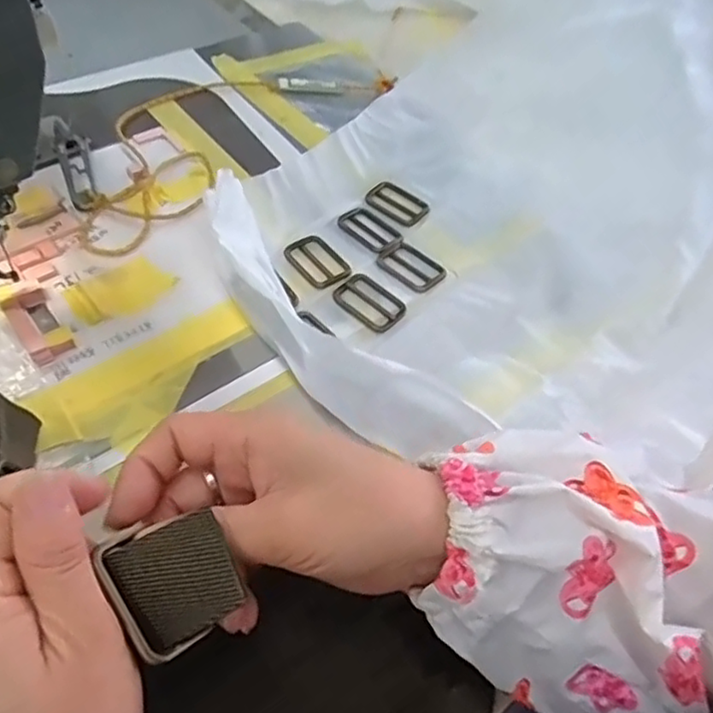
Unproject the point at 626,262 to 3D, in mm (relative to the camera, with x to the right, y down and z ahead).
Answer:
(175, -61, 435)

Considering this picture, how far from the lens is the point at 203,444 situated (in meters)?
0.240

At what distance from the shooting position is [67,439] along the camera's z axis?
0.347m

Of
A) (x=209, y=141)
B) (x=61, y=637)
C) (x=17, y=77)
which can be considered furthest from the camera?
(x=209, y=141)

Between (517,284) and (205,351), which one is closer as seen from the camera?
(205,351)

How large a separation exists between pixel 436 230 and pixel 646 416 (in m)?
0.187

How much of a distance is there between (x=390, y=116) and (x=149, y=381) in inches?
11.12

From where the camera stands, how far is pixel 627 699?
25.2 centimetres

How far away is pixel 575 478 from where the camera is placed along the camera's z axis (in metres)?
0.253

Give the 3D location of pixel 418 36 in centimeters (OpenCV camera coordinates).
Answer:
(5.8, -30.2, 63.0)

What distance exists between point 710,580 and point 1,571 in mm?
244

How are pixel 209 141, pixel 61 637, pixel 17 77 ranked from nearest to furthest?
pixel 61 637 < pixel 17 77 < pixel 209 141

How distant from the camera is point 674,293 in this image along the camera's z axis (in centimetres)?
42.0

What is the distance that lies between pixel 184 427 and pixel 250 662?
11.7 cm

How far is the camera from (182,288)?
42.3 cm

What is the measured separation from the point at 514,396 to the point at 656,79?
0.871 feet

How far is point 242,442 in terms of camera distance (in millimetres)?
236

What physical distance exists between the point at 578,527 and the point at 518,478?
2.6 cm

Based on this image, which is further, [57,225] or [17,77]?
[57,225]

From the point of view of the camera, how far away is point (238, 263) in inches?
14.92

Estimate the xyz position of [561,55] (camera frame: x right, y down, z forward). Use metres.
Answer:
(0.158, -0.232, 0.516)

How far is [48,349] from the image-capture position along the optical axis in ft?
1.238

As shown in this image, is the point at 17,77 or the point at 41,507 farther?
the point at 17,77
